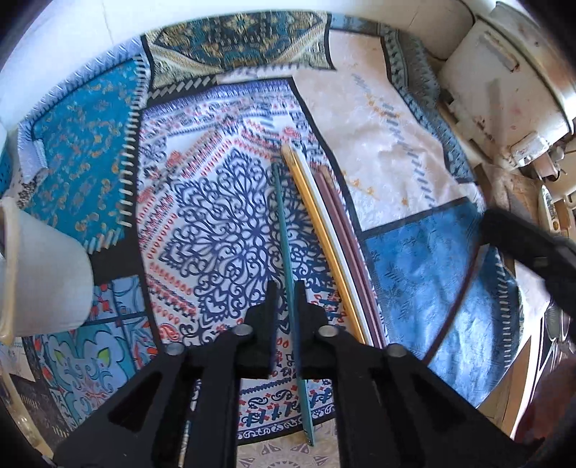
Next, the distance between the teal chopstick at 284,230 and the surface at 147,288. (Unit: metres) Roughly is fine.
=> 0.11 metres
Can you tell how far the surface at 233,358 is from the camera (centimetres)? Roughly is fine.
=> 6 centimetres
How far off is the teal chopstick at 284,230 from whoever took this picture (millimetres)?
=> 163 millimetres
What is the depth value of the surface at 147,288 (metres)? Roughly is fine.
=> 0.14 metres
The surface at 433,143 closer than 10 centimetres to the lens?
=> no
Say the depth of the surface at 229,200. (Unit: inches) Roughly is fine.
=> 6 inches
